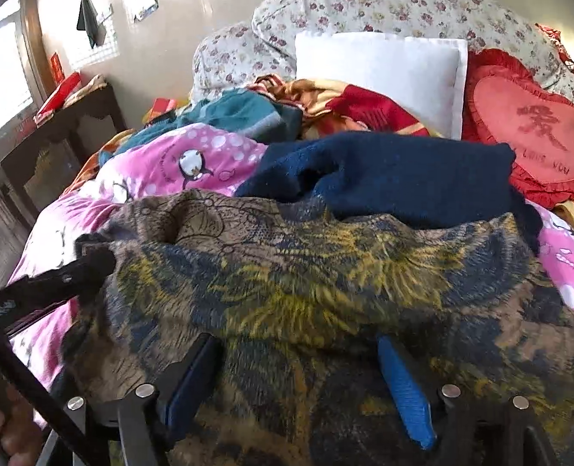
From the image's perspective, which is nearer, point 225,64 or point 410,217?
point 410,217

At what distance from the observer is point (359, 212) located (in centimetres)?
18.2

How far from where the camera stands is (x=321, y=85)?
1.433 feet

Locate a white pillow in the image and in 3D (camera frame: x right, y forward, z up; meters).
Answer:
(380,71), at (0.181, 0.438, 0.335)

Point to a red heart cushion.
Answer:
(534,130)

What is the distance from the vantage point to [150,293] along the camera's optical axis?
0.13 m

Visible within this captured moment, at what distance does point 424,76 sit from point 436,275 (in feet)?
1.61

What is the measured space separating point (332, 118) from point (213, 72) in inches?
18.64

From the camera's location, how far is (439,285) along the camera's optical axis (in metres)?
0.12

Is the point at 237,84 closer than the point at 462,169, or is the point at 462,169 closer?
the point at 462,169

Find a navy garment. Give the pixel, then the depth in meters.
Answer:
(388, 173), 0.200 meters

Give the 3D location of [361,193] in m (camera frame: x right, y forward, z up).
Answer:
(0.056, 0.196, 0.032)

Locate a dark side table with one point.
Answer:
(66,135)

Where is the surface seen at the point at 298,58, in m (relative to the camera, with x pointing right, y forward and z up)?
(0.023, 0.543, 0.432)

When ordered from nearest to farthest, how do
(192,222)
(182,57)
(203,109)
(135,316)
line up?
(135,316) < (192,222) < (203,109) < (182,57)

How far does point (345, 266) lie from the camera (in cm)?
12.9

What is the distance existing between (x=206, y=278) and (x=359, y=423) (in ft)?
0.32

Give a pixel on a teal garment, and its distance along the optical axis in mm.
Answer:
[238, 114], 479 mm

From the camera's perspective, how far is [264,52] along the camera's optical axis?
0.61 m

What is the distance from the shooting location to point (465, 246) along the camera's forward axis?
0.13 metres

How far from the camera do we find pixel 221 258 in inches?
5.19

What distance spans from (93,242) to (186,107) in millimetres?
797
